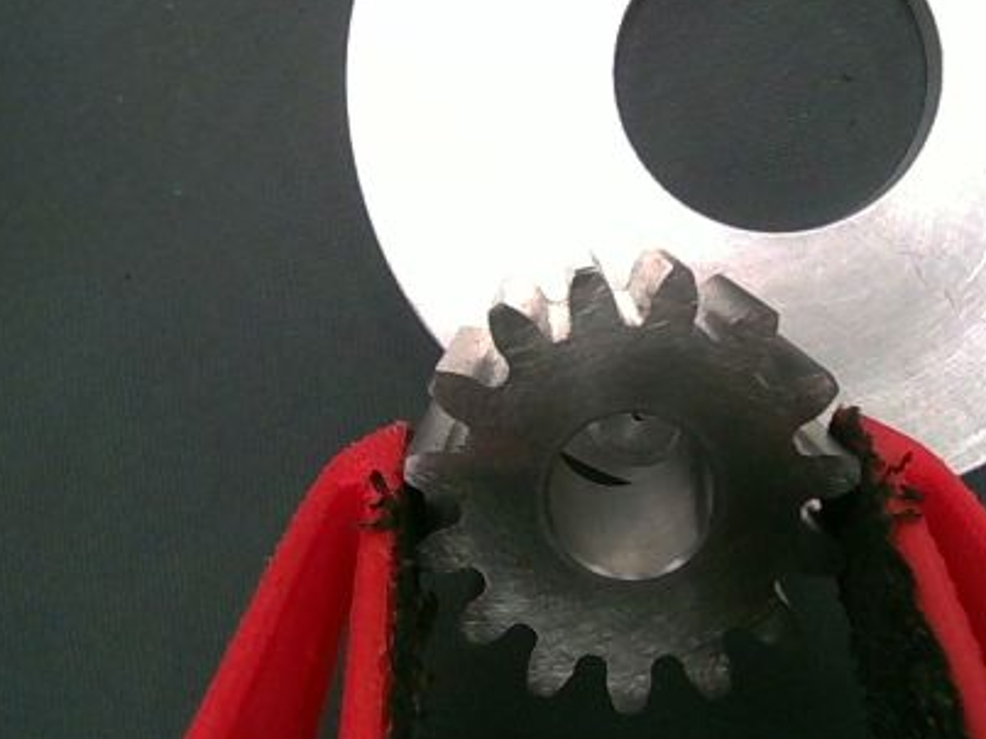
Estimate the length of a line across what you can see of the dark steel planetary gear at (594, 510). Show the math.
True size ~ 4.0 cm
Opposite edges: (492, 638), (761, 304)
Size in pixels = sqrt((761 - 492)**2 + (638 - 304)**2) = 429 px
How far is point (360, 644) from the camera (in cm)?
6.9
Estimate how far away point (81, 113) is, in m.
0.158
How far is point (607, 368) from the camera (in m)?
0.085
